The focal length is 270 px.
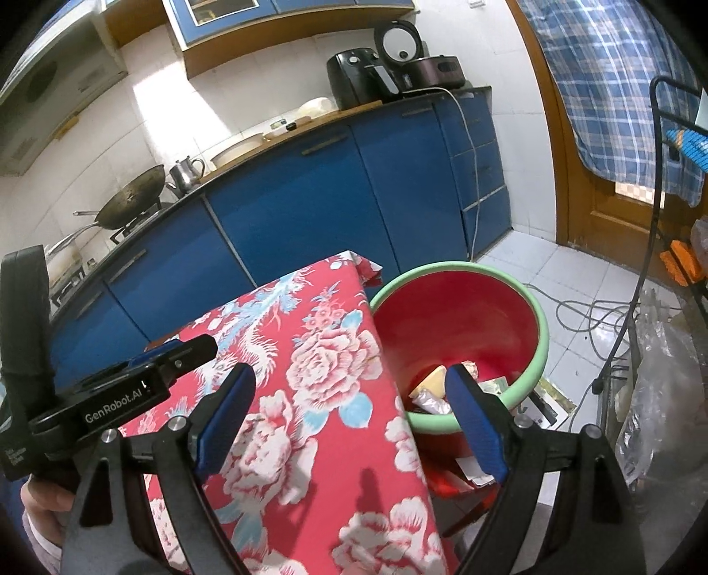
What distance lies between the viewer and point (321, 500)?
0.172m

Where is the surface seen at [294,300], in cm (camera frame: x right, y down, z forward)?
(-9.3, 1.2, 43.0)

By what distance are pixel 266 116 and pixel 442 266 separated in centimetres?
110.2

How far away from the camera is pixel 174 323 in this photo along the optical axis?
2.212 feet

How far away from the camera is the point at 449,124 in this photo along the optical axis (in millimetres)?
866

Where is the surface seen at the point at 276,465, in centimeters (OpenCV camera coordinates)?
(-7.1, 16.0, 21.0)

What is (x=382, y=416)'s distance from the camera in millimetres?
218

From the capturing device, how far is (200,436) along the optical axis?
0.066 m

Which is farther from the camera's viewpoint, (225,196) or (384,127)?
(384,127)

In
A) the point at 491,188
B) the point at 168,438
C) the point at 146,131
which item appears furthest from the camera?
the point at 491,188

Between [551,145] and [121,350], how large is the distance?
1757mm

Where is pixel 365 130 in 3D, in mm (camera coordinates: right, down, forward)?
(42, -508, 737)

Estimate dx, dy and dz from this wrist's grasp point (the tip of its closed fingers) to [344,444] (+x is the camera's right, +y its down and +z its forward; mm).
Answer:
(-8, 94, 80)

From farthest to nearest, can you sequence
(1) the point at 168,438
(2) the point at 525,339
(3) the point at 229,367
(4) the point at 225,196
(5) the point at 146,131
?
(5) the point at 146,131
(4) the point at 225,196
(3) the point at 229,367
(2) the point at 525,339
(1) the point at 168,438

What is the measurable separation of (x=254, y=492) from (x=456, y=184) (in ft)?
3.743

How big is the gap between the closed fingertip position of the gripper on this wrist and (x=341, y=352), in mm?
174

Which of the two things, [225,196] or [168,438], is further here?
[225,196]

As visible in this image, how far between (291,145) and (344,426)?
0.704 meters

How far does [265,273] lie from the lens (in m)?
0.767

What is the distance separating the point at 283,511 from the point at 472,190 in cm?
122.9

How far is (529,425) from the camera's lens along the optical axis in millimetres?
68

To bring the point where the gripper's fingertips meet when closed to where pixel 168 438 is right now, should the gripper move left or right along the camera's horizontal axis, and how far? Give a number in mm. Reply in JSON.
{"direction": "left", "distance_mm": 58}

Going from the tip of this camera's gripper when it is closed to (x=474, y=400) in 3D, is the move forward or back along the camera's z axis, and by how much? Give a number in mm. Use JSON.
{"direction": "back", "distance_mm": 45}

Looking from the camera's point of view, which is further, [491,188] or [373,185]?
[491,188]

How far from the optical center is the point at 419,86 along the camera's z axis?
86.1 cm

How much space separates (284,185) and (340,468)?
0.696m

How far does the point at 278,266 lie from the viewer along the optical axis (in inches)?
30.64
